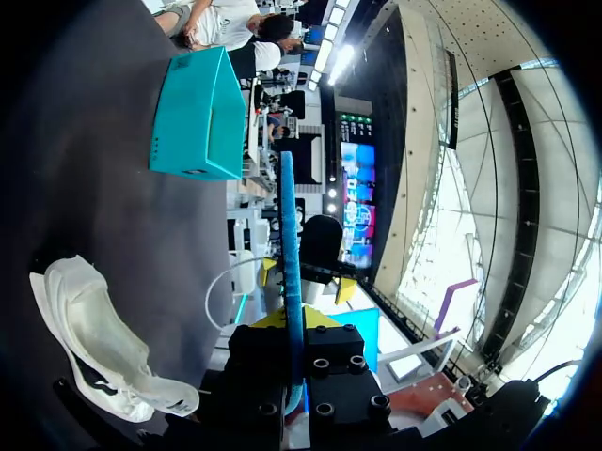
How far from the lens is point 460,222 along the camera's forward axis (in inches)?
162.80

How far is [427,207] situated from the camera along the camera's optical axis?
499.8 cm

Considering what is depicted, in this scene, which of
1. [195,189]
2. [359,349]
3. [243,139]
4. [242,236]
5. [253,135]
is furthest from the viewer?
[242,236]

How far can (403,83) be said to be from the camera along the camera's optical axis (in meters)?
4.32

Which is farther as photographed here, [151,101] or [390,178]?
[390,178]

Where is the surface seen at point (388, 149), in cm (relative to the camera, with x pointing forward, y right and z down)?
(580.3, 296.8, -268.9)

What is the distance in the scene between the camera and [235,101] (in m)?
0.58

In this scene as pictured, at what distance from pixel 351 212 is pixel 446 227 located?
3252 millimetres

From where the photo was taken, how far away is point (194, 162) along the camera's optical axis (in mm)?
323

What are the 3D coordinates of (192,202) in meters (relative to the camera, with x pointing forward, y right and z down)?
(0.557, -0.334, -0.087)

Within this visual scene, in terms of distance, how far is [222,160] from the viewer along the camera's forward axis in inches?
25.92

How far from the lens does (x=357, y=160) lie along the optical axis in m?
6.39

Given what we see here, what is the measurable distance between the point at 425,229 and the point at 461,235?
116.8 cm

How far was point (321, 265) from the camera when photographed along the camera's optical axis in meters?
0.31

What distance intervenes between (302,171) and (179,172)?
19.999 feet

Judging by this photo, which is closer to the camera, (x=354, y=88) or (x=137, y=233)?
(x=137, y=233)

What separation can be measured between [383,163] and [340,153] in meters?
1.50

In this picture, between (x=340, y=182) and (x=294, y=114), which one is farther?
(x=340, y=182)

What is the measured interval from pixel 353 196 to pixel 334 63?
493.9 cm

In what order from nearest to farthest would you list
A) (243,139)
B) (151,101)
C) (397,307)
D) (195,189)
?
(151,101), (195,189), (243,139), (397,307)

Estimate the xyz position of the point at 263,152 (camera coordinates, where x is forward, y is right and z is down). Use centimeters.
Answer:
(311.6, -58.9, -129.6)

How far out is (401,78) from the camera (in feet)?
14.34

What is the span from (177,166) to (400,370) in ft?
11.18
